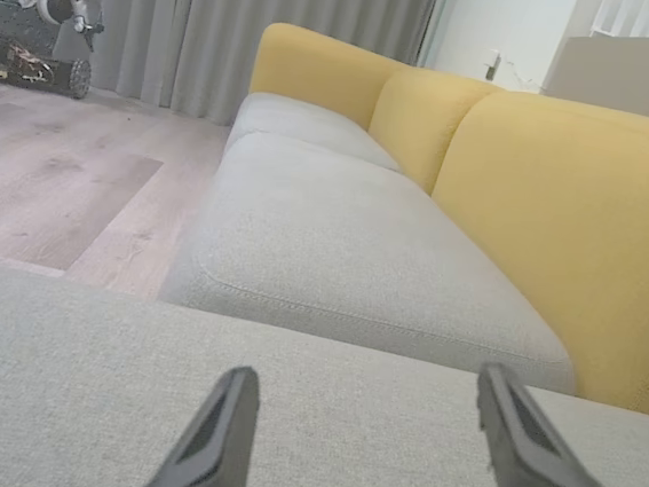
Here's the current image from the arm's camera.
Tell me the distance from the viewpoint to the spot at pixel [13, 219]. 1.46 meters.
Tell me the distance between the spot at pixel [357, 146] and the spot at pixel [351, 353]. 1.56 meters.
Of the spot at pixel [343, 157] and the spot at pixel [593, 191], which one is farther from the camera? The spot at pixel [343, 157].
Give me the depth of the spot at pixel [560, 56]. 1.88 meters.
